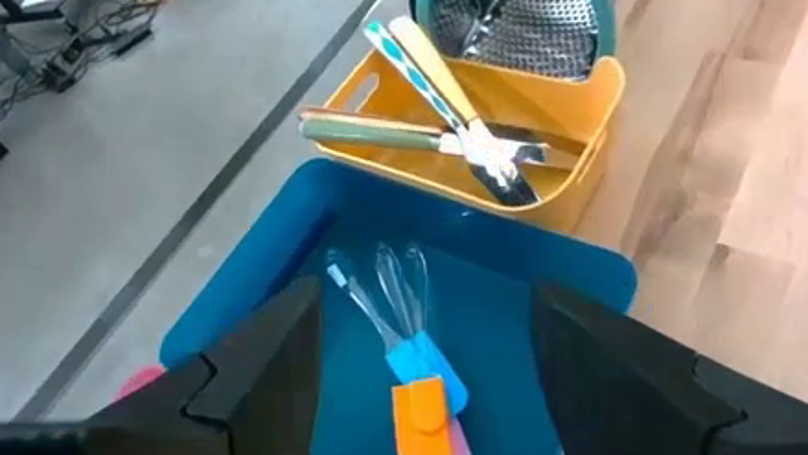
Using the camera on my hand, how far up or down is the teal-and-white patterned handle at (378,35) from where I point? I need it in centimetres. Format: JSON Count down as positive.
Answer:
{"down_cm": -1.5}
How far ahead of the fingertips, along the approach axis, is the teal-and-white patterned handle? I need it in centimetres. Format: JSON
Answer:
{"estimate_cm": 40.3}
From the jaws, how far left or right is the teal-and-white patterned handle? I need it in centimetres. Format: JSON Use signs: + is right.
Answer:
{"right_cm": -0.8}
